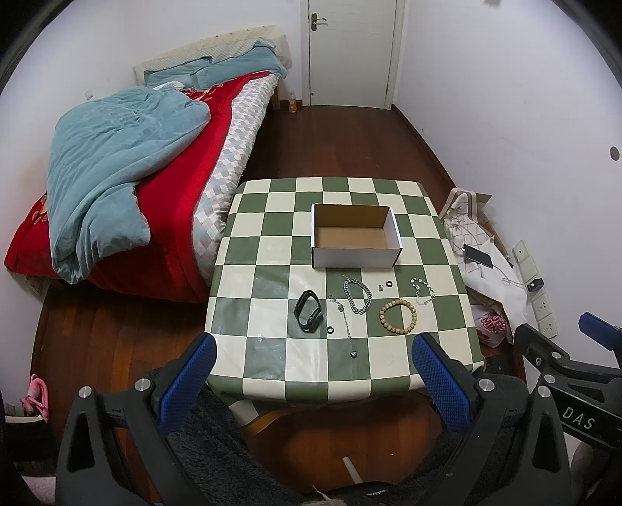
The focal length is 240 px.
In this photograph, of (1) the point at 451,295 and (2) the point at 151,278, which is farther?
(2) the point at 151,278

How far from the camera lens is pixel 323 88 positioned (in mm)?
1879

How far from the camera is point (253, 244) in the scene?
1.750ft

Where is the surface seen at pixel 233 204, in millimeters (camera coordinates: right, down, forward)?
(-218, -163, 610)

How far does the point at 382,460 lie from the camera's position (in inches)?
22.81

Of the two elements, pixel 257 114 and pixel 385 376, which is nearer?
pixel 385 376

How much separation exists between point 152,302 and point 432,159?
1936 millimetres

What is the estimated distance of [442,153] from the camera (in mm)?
1329

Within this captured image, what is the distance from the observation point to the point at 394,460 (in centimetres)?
57.5

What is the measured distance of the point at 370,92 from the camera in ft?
6.252

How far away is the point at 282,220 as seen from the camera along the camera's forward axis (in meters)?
0.574

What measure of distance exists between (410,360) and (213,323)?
382 millimetres

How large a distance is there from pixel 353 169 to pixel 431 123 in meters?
0.764

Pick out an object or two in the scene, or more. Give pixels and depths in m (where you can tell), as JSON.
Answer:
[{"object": "bed", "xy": [128, 183], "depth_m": 0.516}, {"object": "empty white cardboard box", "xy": [356, 238], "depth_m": 0.543}, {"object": "green-and-cream checked table", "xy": [272, 362], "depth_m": 0.393}, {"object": "closed white door", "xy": [352, 51]}, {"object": "beaded silver bracelet", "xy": [423, 290]}, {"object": "silver chain bracelet", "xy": [358, 296]}]

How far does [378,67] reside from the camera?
5.418 ft

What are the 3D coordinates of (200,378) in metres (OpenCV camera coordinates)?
(-0.050, 0.051, 0.089)

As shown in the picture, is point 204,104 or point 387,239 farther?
point 204,104

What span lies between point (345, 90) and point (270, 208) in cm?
208.9
